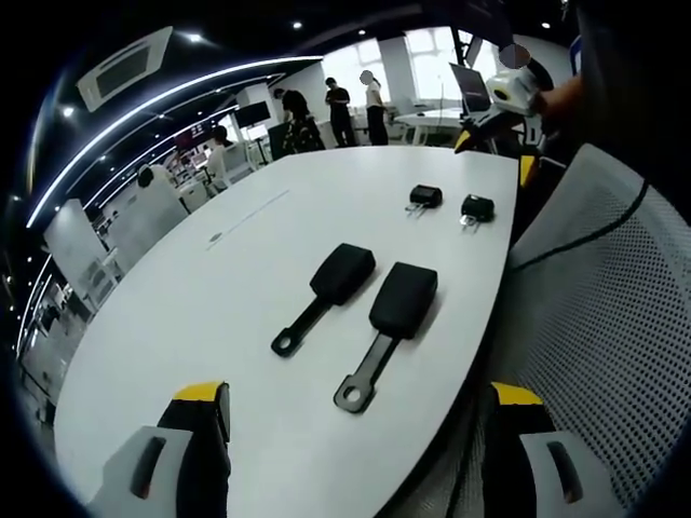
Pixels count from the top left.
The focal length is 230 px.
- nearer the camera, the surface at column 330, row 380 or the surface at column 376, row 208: surface at column 330, row 380
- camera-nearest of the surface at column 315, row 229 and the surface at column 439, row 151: surface at column 315, row 229
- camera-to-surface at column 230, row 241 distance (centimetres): 44.2
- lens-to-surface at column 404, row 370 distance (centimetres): 18.4
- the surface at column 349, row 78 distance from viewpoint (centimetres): 297.7
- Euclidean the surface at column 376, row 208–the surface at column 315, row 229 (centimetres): 11.2
